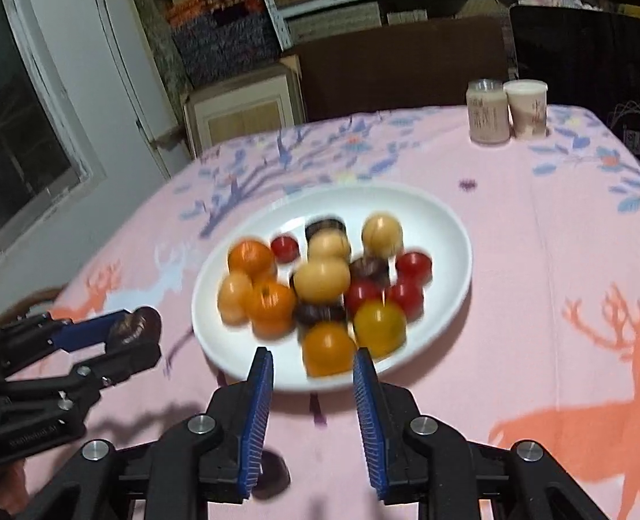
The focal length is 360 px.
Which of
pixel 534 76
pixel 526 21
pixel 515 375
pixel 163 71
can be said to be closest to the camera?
pixel 515 375

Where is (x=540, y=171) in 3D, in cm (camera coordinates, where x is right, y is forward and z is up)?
(28.9, 39.2, 11.7)

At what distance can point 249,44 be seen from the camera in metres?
1.42

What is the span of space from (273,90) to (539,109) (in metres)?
1.21

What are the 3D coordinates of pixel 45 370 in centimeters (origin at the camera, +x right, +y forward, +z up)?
(-34.8, 33.6, -13.8)

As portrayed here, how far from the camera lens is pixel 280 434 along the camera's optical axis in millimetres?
232

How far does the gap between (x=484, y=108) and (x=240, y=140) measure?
56.1 cm

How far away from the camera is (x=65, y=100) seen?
110.2cm

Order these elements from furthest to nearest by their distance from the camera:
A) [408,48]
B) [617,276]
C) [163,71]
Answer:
[163,71] > [408,48] > [617,276]

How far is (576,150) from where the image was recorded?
402 mm

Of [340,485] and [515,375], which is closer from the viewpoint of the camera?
[340,485]

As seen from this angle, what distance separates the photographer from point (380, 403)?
9.0cm

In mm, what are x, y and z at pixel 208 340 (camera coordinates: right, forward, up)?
(-93, 282, -67)

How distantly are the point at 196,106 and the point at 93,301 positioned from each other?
4.654 feet

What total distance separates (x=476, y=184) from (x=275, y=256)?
261mm

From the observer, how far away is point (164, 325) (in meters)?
0.36

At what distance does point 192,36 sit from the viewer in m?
1.46

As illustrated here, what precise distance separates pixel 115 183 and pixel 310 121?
91.6 cm

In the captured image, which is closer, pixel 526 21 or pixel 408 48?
pixel 526 21

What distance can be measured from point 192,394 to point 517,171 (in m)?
0.46

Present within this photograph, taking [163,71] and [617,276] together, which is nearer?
[617,276]

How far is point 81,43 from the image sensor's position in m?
1.08

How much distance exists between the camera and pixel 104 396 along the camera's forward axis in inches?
11.60
